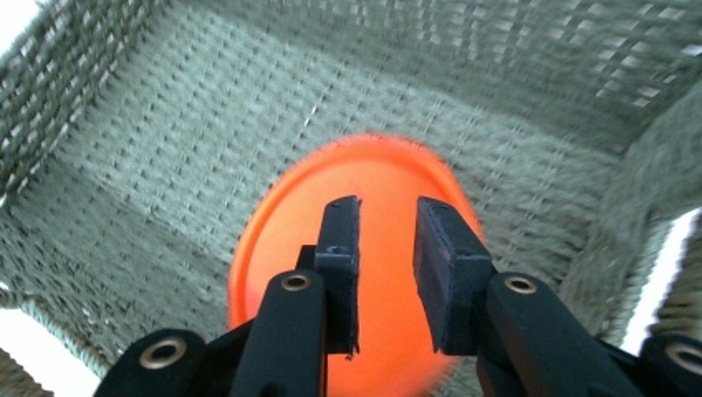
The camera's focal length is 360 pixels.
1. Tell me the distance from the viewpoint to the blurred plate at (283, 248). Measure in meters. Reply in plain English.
The depth at the blurred plate at (283, 248) is 0.206 m.
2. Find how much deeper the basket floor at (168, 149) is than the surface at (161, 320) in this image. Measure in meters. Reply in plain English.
Subtracting the depth of the surface at (161, 320) from that of the basket floor at (168, 149) gives 0.038 m.
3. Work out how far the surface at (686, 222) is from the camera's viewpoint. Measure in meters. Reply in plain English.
The surface at (686, 222) is at a depth of 0.131 m.
